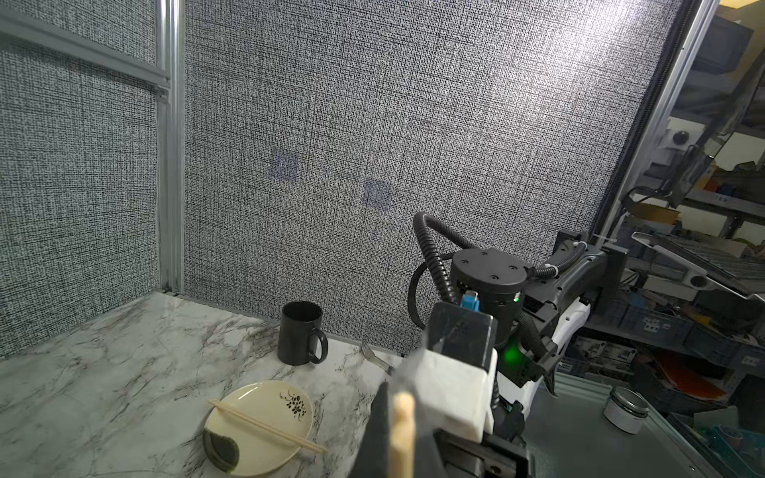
Which is farther out, the black mug at (301,314) or the cream plate at (248,452)? Use a full sentence.
=> Looking at the black mug at (301,314) and the cream plate at (248,452), the one further back is the black mug.
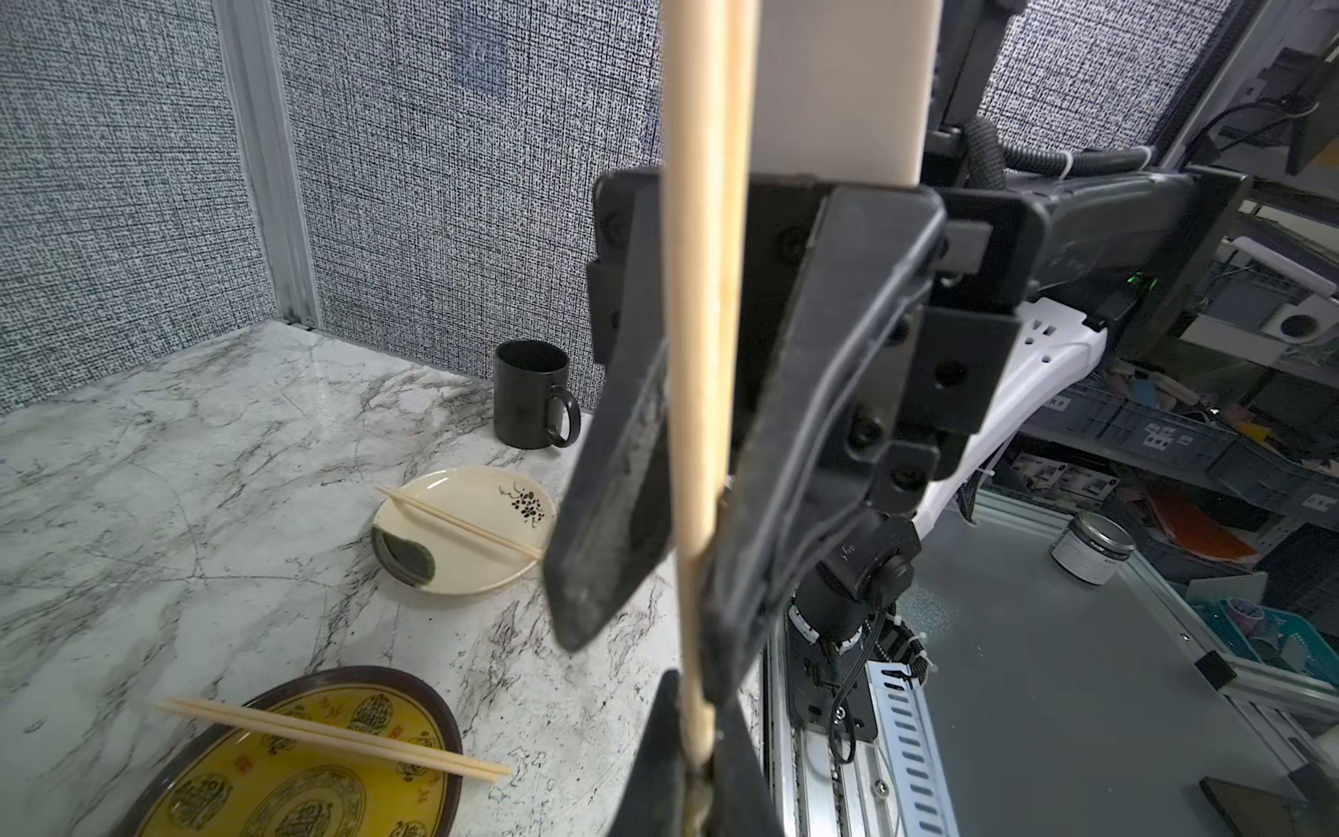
Which is farther out, the black mug at (532,396) or the plate at (434,556)? Use a full sentence.
=> Looking at the black mug at (532,396) and the plate at (434,556), the one further back is the black mug.
